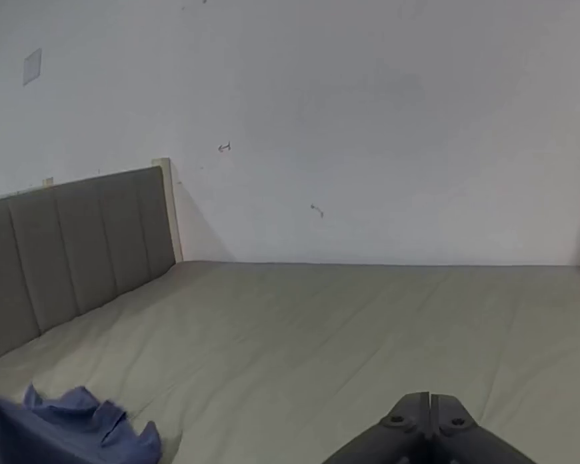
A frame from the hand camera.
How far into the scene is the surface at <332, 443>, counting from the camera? The surface at <332, 443> sits 442mm from the camera.
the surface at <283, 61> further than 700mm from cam Yes
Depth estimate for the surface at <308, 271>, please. The camera sees the surface at <308, 271> at a depth of 1170mm.
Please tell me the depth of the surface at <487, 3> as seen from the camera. The surface at <487, 3> appears at a camera distance of 859mm.
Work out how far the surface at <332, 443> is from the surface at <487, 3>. Measured point to point, the surface at <332, 443> and the surface at <487, 3> are 1139mm apart.
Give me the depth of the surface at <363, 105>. Seen from the camera, the surface at <363, 105> lies at a depth of 1091mm.
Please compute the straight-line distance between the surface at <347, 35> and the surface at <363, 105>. The vector from the surface at <347, 35> to the surface at <363, 105> has a length of 231mm.
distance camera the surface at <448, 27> Measured from the camera, the surface at <448, 27> is 928mm away.
